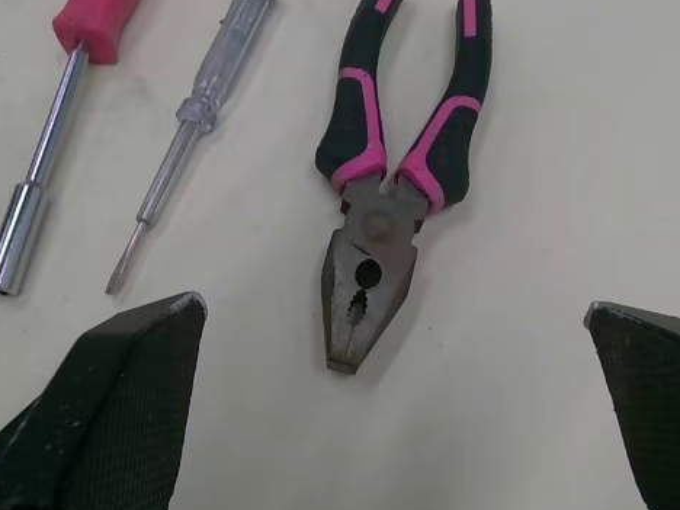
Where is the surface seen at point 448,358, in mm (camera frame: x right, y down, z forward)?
(32, 31, 168)

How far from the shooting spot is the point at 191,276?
0.172m

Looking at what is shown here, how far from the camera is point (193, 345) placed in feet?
0.318

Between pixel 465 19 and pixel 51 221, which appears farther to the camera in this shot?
pixel 465 19

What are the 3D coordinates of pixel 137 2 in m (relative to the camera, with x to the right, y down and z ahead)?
(-0.074, -0.092, 0.211)

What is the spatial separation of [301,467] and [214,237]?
7.4 centimetres

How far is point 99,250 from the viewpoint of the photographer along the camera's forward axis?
174 mm

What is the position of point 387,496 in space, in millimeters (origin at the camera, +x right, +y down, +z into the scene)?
(13, 65, 151)

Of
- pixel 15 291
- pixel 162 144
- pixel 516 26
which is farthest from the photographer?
pixel 516 26

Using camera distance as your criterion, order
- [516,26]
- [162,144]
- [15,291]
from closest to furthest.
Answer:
[15,291]
[162,144]
[516,26]

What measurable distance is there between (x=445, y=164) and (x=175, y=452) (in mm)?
124

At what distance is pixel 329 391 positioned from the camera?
0.161 m

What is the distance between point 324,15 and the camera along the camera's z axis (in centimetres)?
21.9

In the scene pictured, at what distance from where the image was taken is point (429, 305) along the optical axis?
174 mm

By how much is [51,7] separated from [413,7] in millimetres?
134

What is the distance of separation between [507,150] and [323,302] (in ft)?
0.293

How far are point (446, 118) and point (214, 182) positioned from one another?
7.9 cm

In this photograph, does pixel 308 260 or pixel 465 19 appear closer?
pixel 308 260

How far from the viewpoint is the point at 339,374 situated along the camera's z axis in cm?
16.3

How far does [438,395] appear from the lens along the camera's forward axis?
6.41 inches

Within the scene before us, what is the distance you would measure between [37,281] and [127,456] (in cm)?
12.1

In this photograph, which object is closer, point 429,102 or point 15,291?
point 15,291

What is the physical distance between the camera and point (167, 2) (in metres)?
0.215
